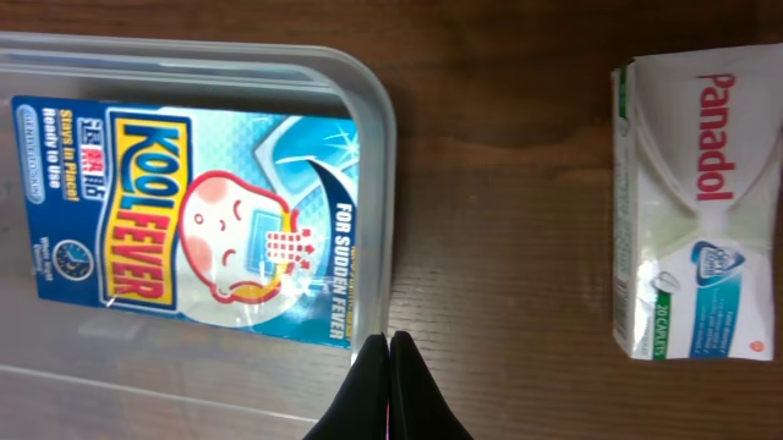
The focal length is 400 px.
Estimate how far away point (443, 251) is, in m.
0.20
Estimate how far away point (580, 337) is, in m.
0.20
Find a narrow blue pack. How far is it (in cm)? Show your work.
Pixel: (191, 201)
Edge pixels: (174, 318), (189, 107)
Apparent size = sqrt((189 - 174)^2 + (318 - 107)^2) = 212 px
Physical size: about 10.6 cm
Depth = focal length * physical size / apparent size = 400 * 10.6 / 212 = 20.0 cm
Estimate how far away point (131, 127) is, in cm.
18.2
